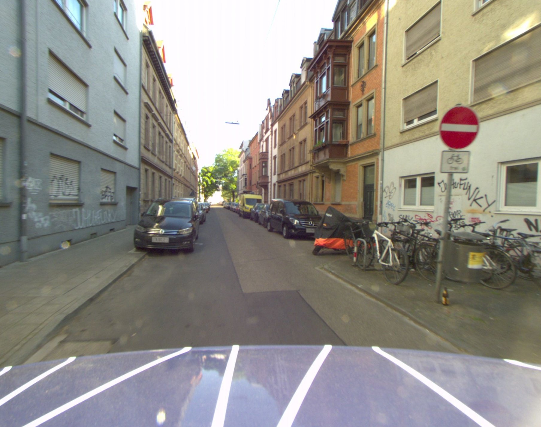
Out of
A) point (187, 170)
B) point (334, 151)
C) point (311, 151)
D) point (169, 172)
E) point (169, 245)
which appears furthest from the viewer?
point (187, 170)

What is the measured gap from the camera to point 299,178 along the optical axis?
81.4ft

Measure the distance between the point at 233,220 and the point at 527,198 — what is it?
59.4 feet

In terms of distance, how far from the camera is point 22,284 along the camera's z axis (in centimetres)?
463

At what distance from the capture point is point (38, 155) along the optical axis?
6151 mm

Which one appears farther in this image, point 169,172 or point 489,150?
point 169,172

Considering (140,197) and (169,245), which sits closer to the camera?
(169,245)

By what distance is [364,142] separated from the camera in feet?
47.8

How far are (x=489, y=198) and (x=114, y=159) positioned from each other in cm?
1339

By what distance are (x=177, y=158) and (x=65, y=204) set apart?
2519cm

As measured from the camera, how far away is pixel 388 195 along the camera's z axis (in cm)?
1273

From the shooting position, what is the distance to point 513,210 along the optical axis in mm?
8031

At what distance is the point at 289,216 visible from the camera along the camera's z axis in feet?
40.8

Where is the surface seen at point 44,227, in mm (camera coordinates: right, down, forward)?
(-5961, 373, 6468)

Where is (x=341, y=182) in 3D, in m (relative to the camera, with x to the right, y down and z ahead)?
(4.11, -1.87, 17.19)

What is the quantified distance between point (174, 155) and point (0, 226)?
26.3m

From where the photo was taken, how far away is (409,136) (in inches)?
451

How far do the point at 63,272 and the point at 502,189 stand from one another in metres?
11.2

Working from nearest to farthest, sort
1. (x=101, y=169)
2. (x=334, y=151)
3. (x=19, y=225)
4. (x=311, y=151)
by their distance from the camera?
(x=19, y=225), (x=101, y=169), (x=334, y=151), (x=311, y=151)

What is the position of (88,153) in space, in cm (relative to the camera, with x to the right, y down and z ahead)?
(-644, -214, 884)

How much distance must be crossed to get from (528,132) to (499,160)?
0.90 m

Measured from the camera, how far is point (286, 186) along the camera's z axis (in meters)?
30.3

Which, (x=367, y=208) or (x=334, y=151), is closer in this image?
(x=367, y=208)
